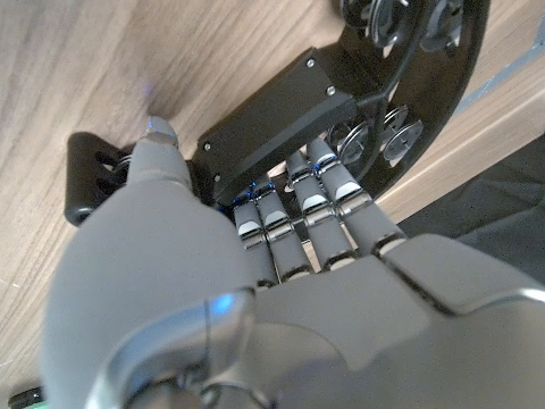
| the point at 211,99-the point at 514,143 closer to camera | The point at 211,99 |
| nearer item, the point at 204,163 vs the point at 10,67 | The point at 10,67 |
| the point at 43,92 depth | 11.0 cm |
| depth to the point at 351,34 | 13.7 cm |
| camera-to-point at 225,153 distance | 14.5 cm |
